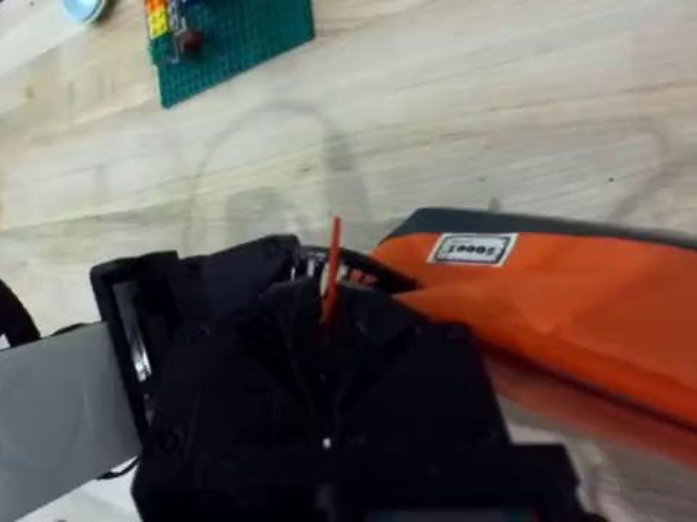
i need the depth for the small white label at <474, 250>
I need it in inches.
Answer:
9.3
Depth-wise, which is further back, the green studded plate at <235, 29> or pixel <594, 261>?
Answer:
green studded plate at <235, 29>
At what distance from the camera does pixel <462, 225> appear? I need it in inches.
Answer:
10.5
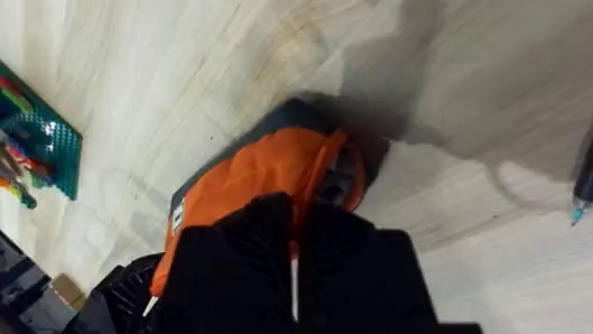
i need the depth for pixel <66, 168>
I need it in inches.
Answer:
19.9
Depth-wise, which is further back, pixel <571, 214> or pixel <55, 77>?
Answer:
pixel <55, 77>
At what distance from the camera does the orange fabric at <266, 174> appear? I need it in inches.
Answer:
8.9
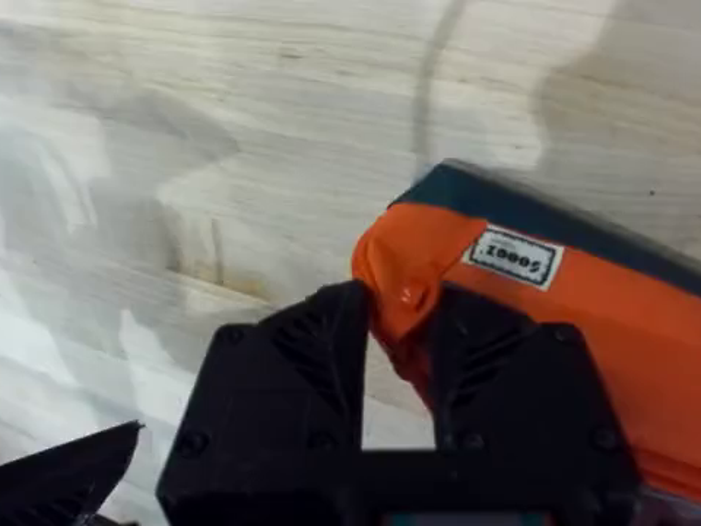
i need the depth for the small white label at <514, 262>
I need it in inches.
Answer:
8.4
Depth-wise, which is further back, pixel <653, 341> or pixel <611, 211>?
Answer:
pixel <611, 211>
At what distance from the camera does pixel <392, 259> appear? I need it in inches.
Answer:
8.5
